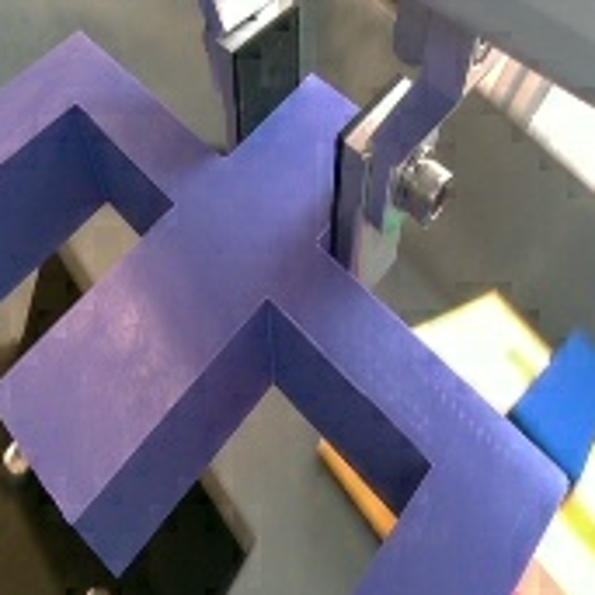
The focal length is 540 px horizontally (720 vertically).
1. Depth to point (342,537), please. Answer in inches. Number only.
10.2
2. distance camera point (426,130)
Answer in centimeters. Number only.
11.3
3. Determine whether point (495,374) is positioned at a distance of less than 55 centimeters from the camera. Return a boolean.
True
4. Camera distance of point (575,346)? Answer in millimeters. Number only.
377
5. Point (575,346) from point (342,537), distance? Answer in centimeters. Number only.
21.5
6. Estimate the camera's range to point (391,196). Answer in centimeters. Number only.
12.0
